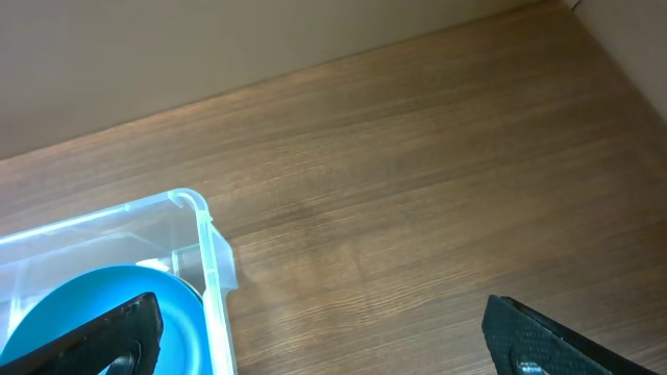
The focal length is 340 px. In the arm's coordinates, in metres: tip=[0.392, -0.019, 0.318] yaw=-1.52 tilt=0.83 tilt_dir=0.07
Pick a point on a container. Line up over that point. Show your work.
Container: at (156, 233)
Spot straight below the gripper: (336, 323)
Offset right in the picture ≈ -0.199 m
Offset up in the picture ≈ 0.089 m
Picture right, in the arm's axes = (cos(yaw), sin(yaw)) = (cos(-1.52), sin(-1.52)) = (0.051, -0.999)
Picture up, in the arm's axes = (-sin(yaw), cos(yaw)) = (0.999, 0.051)
Move = offset right × picture right + offset up × picture up = -0.199 × (0.051, -0.999) + 0.089 × (0.999, 0.051) = (0.079, 0.203) m
Goal = tip + move = (0.392, -0.019) + (0.079, 0.203) = (0.471, 0.184) m
Length of the move = √(0.079² + 0.203²) = 0.218 m
Lined up already (within 0.02 m)? 0.218 ≥ 0.02, so no
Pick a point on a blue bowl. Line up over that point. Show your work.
Blue bowl: at (105, 286)
Spot straight below the gripper: (336, 323)
Offset right in the picture ≈ -0.253 m
Offset up in the picture ≈ 0.033 m
Picture right, in the arm's axes = (cos(yaw), sin(yaw)) = (cos(-1.52), sin(-1.52)) = (0.051, -0.999)
Picture up, in the arm's axes = (-sin(yaw), cos(yaw)) = (0.999, 0.051)
Move = offset right × picture right + offset up × picture up = -0.253 × (0.051, -0.999) + 0.033 × (0.999, 0.051) = (0.020, 0.254) m
Goal = tip + move = (0.392, -0.019) + (0.020, 0.254) = (0.412, 0.235) m
Length of the move = √(0.020² + 0.254²) = 0.255 m
Lined up already (within 0.02 m)? 0.255 ≥ 0.02, so no
